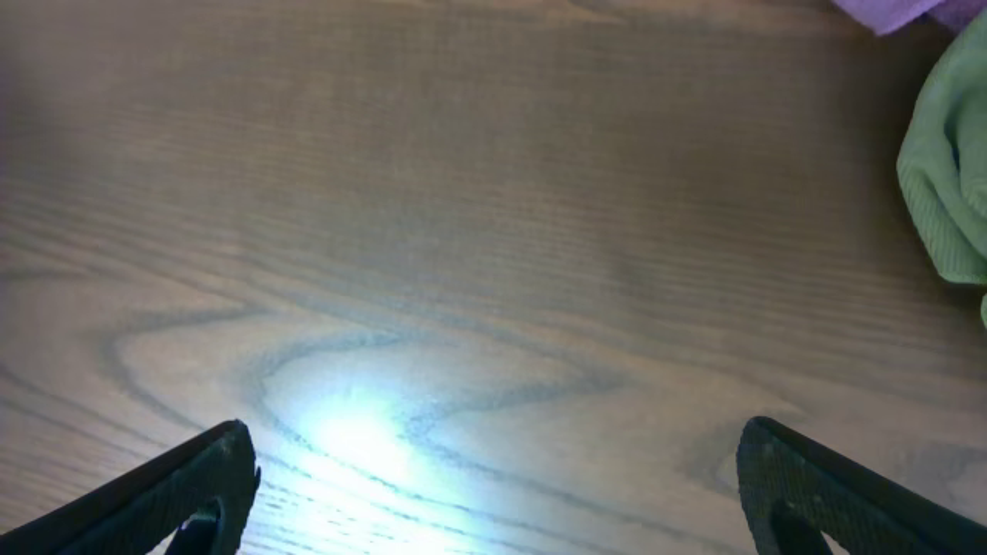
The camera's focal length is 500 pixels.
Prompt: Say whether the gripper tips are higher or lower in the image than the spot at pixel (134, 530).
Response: higher

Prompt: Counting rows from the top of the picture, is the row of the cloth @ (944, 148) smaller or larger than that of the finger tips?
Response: smaller

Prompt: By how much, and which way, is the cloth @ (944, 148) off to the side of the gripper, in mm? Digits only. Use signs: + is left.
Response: -193

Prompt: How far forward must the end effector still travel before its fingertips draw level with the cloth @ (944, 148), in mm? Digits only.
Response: 144

